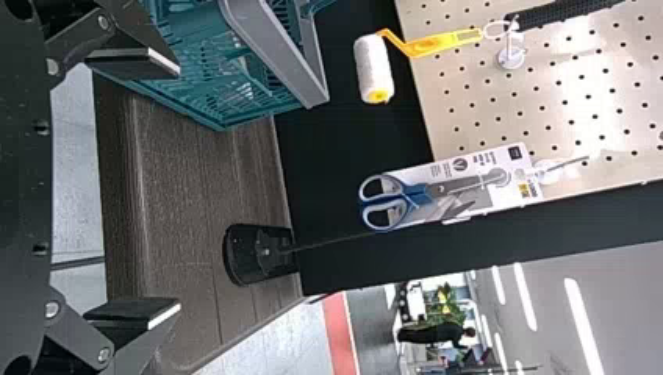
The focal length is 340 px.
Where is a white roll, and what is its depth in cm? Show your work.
Position in the image: (371, 57)
Endpoints: (368, 36), (379, 101)
Size in pixels = sqrt((379 - 368)^2 + (101 - 36)^2) = 66 px
Actual size: about 8.5 cm
Depth = focal length * actual size / size in pixels = 340 * 8.5 / 66 = 43.8 cm
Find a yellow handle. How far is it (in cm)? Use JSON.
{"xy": [422, 47], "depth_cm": 42.1}
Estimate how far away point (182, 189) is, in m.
0.357
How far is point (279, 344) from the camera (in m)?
1.975
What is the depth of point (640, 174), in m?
0.428
